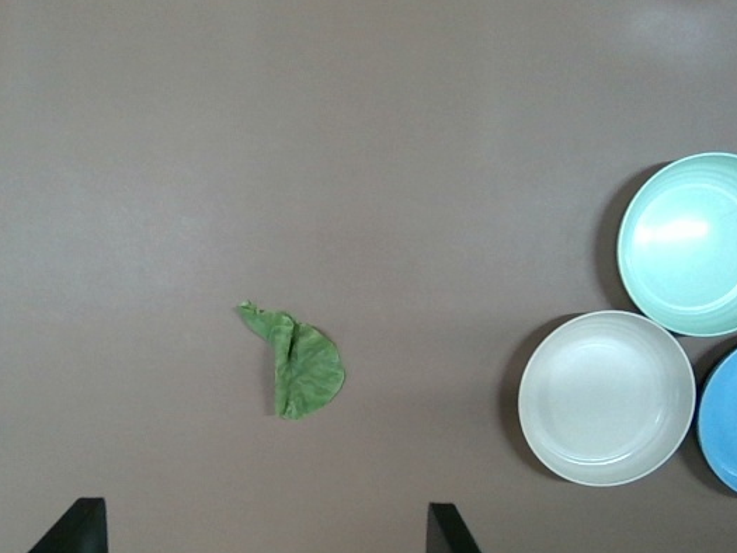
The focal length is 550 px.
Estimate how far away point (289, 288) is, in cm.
61.3
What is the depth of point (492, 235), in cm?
60.9
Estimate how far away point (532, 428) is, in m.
0.608
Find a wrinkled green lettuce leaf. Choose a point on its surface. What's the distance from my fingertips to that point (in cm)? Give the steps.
Where the fingertips would meet: at (267, 530), depth ≈ 16.4 cm
Wrinkled green lettuce leaf: at (308, 364), depth ≈ 61.2 cm
Ahead = object depth − fingertip depth = 61.2 − 16.4 = 44.8 cm
Right of the fingertips ≈ 1.7 cm
Down from the fingertips ≈ -1.8 cm
Straight-line distance = √(ahead² + right² + down²) = √(44.8² + 1.7² + (-1.8)²) = 44.9 cm
